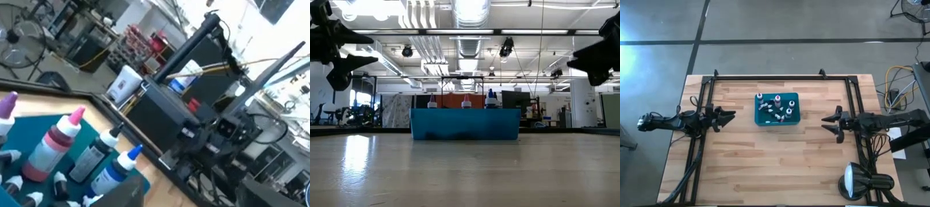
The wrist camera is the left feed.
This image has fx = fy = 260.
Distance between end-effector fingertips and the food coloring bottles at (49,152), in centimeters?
28.6
